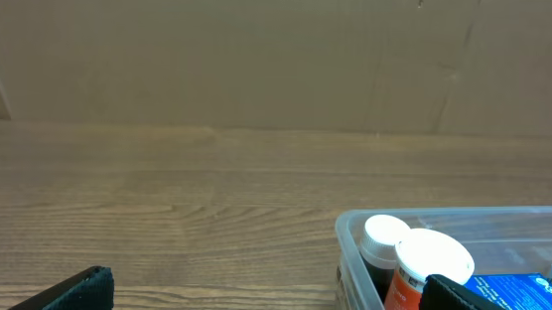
the white cap near <387, 229> sideways correction (centimetres; use signs: + is right):
7.7
remaining fingertip advance to the white cap near <387, 229> (centimetres):
9.5
the container near <519, 239> side relative to gripper (left/right):
right
